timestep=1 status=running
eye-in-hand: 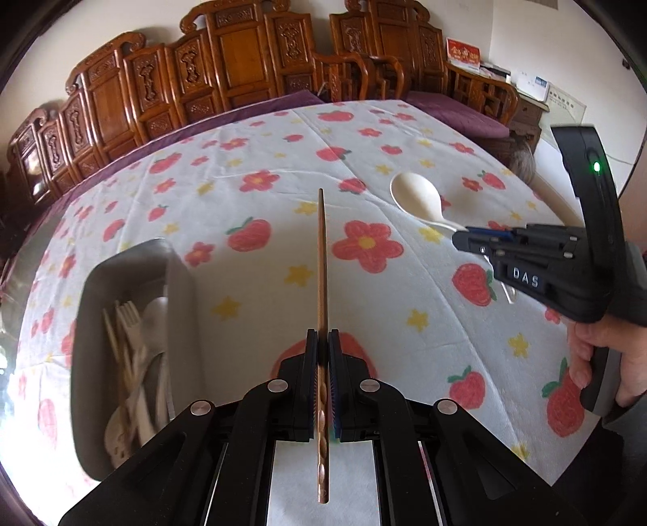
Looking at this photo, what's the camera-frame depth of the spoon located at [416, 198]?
around 23.9 centimeters

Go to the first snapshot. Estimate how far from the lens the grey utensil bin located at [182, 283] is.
around 19.0 centimeters

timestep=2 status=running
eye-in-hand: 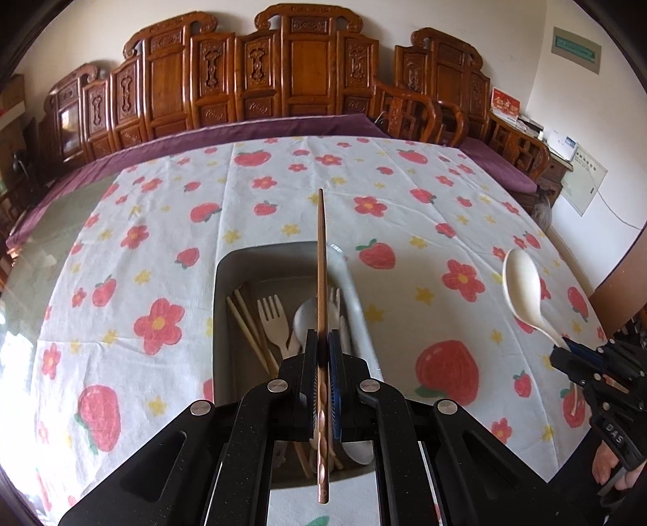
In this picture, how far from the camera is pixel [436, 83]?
around 97.3 centimeters

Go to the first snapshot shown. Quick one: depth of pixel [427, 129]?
around 43.1 centimeters

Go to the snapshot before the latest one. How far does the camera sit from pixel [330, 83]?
around 80.3 centimeters

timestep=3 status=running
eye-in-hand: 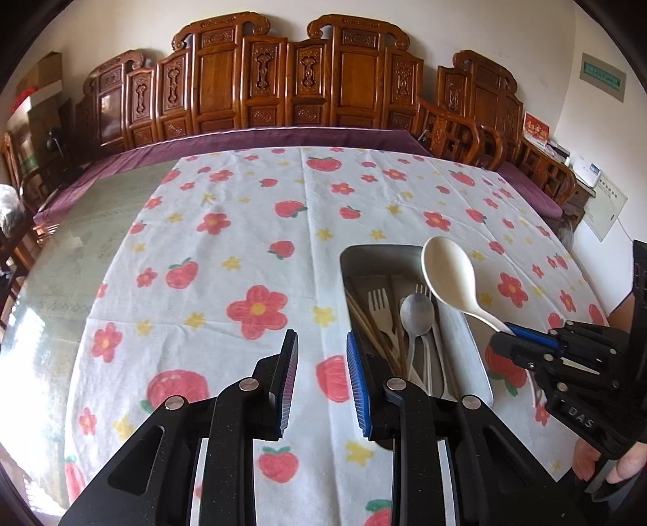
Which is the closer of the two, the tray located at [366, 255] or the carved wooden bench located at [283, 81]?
the tray

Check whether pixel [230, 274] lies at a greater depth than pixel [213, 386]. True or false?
true

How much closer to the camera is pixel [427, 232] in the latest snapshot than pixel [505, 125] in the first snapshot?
41.1 centimeters

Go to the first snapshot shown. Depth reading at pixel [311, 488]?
around 12.5 centimeters

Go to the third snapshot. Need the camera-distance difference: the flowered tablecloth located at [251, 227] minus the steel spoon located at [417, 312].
around 10.9 centimeters

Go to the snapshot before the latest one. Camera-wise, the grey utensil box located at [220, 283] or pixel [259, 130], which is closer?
the grey utensil box located at [220, 283]

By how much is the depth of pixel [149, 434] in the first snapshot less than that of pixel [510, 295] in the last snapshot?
18.7 centimeters

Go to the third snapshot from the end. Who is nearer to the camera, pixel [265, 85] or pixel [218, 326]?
pixel [218, 326]

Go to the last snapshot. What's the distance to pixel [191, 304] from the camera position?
around 26.8 centimeters

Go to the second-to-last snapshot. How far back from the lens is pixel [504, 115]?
around 108.0 centimeters

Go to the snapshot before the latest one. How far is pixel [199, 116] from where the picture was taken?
around 91.2 centimeters

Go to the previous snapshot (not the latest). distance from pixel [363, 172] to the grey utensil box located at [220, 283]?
around 35.7 centimeters

